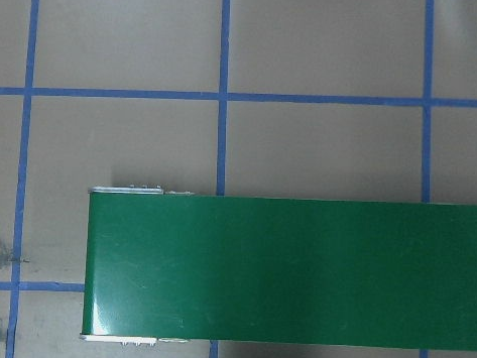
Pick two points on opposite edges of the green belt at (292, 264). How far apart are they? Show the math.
Physical span ≈ 14.9 cm
Edge pixels: (290, 342), (294, 199)
Apparent span = √((294 - 290)² + (342 - 199)²) = 143 px
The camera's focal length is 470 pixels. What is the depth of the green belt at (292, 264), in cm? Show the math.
Distance = focal length × physical span / apparent span = 470 × 14.9 / 143 = 49.0 cm
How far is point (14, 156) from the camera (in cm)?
57.9
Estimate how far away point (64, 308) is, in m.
0.562
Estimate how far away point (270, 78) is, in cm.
57.6
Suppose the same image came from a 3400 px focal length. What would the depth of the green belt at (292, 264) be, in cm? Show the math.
Distance = focal length × physical span / apparent span = 3400 × 14.9 / 143 = 354.3 cm
